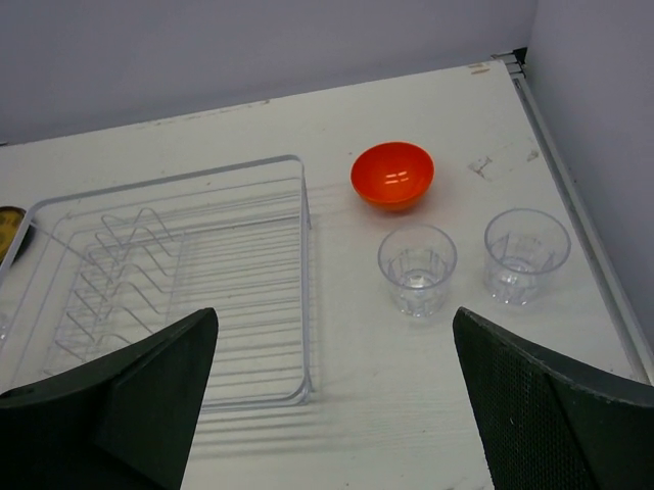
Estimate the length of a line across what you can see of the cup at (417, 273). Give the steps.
True size ~ 11.0 cm
Opposite edges: (417, 225), (417, 316)
Size in the image = 316 - 225 = 91 px
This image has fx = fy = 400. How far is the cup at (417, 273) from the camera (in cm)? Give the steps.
Distance from the camera = focal length * true size / size in the image = 400 * 11.0 / 91 = 48.4 cm
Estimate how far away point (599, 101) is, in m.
0.510
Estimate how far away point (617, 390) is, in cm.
7.2
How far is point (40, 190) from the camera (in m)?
0.767
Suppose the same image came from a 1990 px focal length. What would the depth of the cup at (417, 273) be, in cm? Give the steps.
Distance from the camera = focal length * true size / size in the image = 1990 * 11.0 / 91 = 240.5 cm
